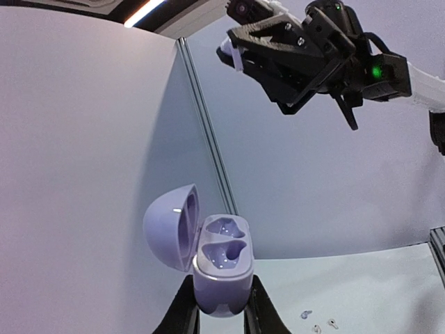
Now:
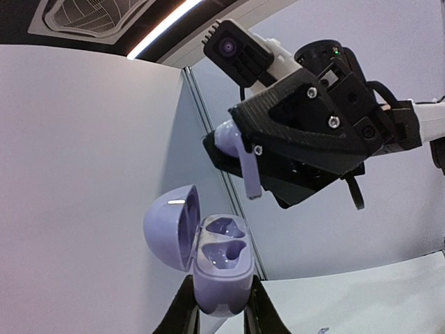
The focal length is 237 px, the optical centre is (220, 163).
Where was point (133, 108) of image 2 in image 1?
[126, 75]
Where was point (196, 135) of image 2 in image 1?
[189, 106]
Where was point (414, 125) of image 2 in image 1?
moved
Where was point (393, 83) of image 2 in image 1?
hidden
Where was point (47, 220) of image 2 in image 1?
[33, 189]
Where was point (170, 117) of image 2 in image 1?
[163, 87]
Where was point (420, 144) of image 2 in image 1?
moved
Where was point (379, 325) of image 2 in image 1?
[363, 310]
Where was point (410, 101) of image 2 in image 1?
moved
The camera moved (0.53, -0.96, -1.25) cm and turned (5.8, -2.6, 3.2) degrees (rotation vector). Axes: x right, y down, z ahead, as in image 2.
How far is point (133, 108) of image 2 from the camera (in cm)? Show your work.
In image 1: (126, 75)
Lens distortion: too large to triangulate
Estimated depth ≈ 67.2 cm
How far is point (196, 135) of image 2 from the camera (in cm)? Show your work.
In image 1: (189, 106)
Lens distortion: small
With the camera's turn undone = (189, 106) rotated by (-5.8, 2.6, -3.2) degrees = (198, 133)
Disparity in x = 198 - 196 = 2 px, too small to triangulate
Estimated depth ≈ 88.5 cm
